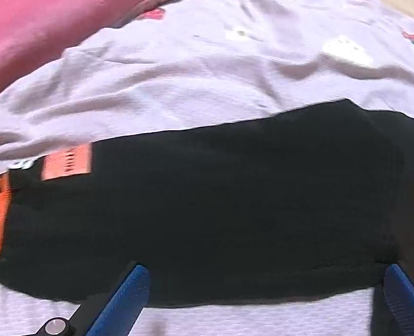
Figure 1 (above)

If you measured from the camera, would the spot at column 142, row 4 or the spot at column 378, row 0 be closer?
the spot at column 142, row 4
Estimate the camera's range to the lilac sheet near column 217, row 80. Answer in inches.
10.5 inches
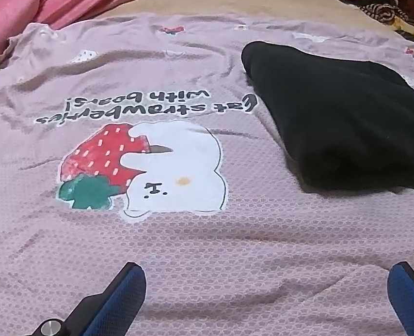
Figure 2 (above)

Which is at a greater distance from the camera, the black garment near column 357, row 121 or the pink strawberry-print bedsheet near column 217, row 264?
the black garment
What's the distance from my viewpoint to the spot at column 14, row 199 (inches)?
8.7 inches
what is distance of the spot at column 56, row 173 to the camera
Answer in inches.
9.8 inches
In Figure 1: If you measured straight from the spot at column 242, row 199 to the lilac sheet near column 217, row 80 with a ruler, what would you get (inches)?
4.9 inches
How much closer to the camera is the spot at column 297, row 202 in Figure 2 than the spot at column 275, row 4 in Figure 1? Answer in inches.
6.6 inches
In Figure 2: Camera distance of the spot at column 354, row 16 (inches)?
38.5 inches
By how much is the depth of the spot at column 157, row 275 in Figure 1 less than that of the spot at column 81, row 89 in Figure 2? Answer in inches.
7.6 inches
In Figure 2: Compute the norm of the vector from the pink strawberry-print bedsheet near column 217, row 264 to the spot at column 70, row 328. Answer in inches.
4.4 inches
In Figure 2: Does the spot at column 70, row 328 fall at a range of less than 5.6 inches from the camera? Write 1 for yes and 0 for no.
1
